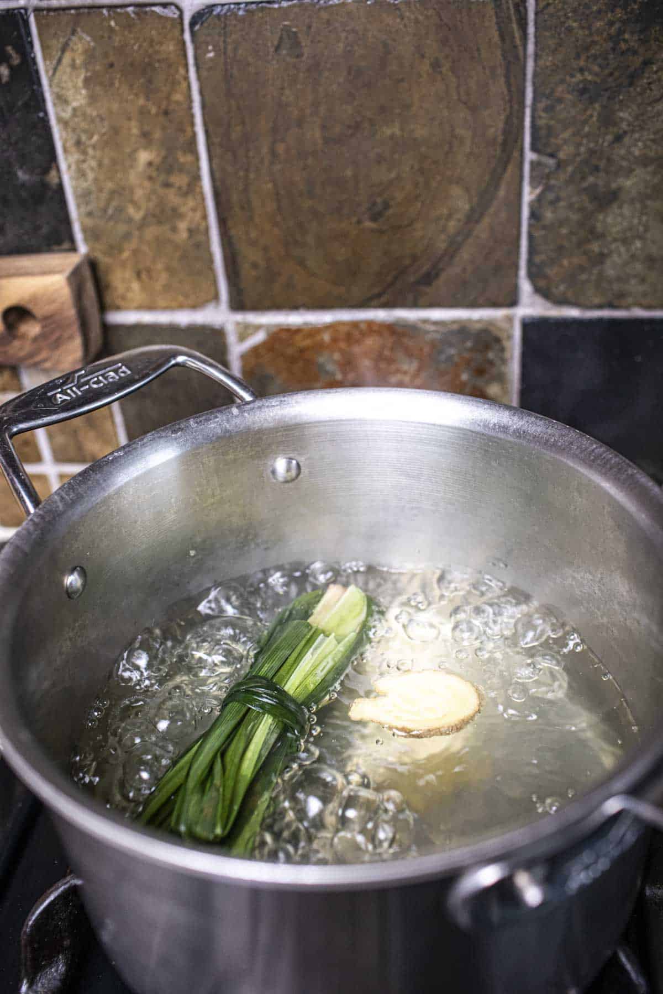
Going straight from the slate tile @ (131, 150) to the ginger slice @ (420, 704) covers 289mm.
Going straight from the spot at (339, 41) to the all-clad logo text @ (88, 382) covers 188mm.
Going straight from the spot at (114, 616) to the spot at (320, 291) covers 192mm.
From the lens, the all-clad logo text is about 507mm away.
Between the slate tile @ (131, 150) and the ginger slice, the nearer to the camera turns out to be the ginger slice.
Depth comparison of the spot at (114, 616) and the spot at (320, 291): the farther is the spot at (320, 291).
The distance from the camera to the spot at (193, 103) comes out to 576mm.
